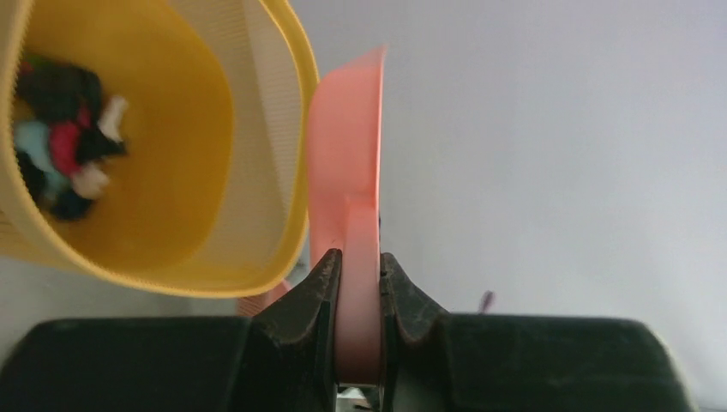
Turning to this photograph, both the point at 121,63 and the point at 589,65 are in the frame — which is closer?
the point at 121,63

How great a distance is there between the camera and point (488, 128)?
2.260ft

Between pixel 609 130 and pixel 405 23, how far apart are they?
403 millimetres

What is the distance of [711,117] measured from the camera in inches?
23.01

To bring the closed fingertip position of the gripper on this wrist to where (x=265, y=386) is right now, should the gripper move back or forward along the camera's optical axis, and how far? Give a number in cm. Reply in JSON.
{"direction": "back", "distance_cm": 10.5}

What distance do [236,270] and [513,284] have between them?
661 mm

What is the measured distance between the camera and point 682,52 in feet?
1.85

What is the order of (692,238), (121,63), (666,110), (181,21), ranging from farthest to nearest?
(692,238)
(666,110)
(121,63)
(181,21)

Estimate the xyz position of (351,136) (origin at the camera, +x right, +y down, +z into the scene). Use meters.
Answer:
(-0.005, -0.029, 0.152)

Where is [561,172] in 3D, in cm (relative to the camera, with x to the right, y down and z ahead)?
(36.6, -6.7, 68.2)

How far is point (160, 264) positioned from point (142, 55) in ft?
0.68

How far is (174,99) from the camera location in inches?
15.00

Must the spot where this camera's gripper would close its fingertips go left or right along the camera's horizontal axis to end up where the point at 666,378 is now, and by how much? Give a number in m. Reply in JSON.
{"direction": "right", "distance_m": 0.028}

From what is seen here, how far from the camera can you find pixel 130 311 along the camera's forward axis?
1.658 feet

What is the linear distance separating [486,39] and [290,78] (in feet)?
1.43

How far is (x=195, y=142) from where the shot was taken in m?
0.38

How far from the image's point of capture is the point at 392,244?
849 millimetres

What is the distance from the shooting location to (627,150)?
63.6 centimetres

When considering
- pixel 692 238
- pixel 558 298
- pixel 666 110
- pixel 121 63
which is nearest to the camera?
pixel 121 63

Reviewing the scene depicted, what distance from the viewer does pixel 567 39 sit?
1.969 feet

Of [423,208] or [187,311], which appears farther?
[423,208]

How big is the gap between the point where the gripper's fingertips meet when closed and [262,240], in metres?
0.21

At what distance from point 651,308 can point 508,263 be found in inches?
11.25

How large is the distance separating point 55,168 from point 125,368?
428mm

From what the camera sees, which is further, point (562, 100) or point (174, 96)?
point (562, 100)

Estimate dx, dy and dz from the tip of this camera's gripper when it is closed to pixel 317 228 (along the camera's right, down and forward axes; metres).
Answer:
(-0.018, -0.009, 0.015)

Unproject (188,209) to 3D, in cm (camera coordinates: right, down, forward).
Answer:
(-17.6, 0.1, 37.0)
